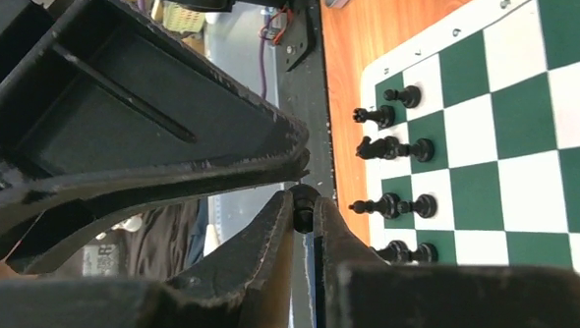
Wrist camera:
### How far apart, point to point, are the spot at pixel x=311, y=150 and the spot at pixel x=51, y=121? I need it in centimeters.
Approx. 31.9 cm

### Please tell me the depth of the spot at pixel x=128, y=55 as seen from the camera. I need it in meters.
Approx. 0.140 m

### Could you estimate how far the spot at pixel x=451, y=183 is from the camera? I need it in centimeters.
Approx. 24.7 cm

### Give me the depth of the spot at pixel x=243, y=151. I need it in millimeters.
Approx. 133 mm

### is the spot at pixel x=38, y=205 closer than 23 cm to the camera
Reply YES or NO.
YES

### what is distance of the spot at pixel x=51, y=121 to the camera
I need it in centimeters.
Approx. 13.7 cm

